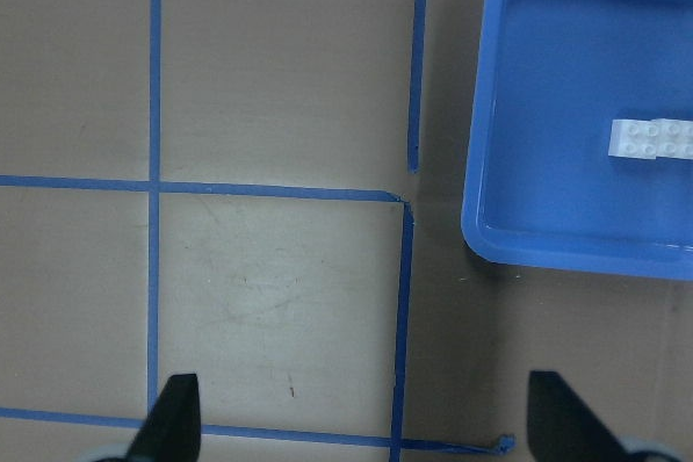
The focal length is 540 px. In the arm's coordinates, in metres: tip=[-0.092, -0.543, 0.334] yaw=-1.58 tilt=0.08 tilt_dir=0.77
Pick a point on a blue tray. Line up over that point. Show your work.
Blue tray: pixel (589, 27)
Where the gripper would land: (362, 226)
Error right in the image ≈ 0.201 m
Error up in the image ≈ 0.174 m
Image right, in the arm's axes = (cos(yaw), sin(yaw)) = (cos(-1.58), sin(-1.58)) = (-0.009, -1.000)
Image up, in the arm's axes = (-sin(yaw), cos(yaw)) = (1.000, -0.009)
Move = error right × image right + error up × image up = 0.201 × (-0.009, -1.000) + 0.174 × (1.000, -0.009) = (0.172, -0.203) m
Goal = tip + move = (-0.092, -0.543) + (0.172, -0.203) = (0.080, -0.746) m
Distance to move = √(0.172² + (-0.203)²) = 0.266 m
Lined up already (within 0.02 m)? 0.266 ≥ 0.02, so no
